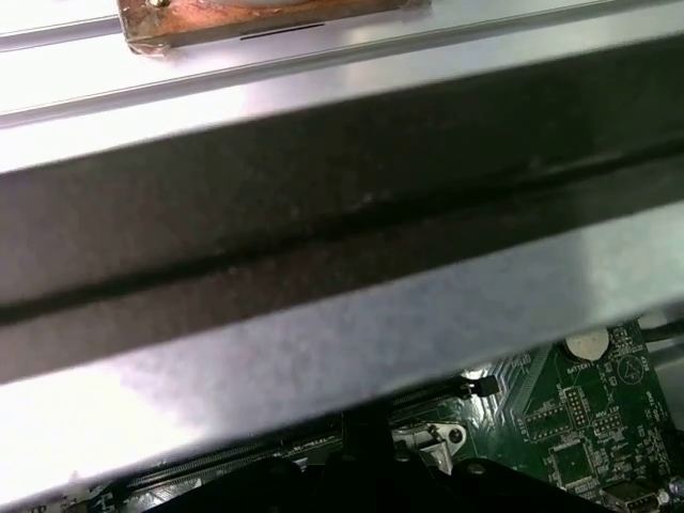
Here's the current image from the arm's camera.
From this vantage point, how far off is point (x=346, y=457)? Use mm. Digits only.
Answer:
99
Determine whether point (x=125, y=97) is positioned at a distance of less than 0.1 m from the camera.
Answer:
No
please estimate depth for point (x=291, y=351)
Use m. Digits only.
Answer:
0.026
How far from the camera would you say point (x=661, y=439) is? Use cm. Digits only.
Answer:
18.1
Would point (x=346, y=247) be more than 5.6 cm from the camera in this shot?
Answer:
No
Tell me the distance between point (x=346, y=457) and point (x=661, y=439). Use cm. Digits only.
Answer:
16.2
